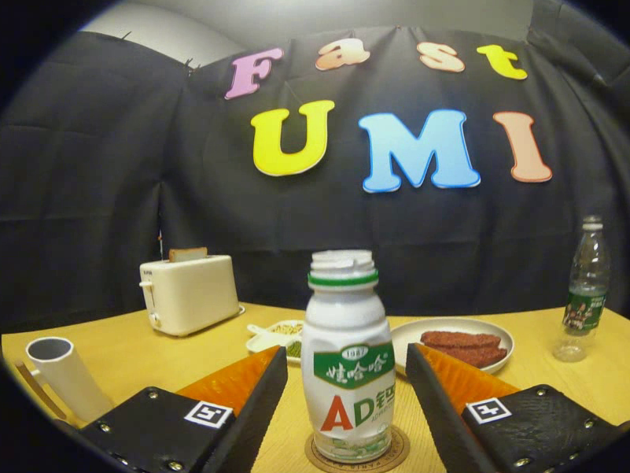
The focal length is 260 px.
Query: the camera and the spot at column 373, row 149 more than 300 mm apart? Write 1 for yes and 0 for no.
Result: 1
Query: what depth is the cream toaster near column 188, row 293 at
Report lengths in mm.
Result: 487 mm
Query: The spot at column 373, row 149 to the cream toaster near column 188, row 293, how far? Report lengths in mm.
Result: 683 mm
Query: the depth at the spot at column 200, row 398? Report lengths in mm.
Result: 80 mm
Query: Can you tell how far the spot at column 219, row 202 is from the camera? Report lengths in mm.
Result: 1014 mm
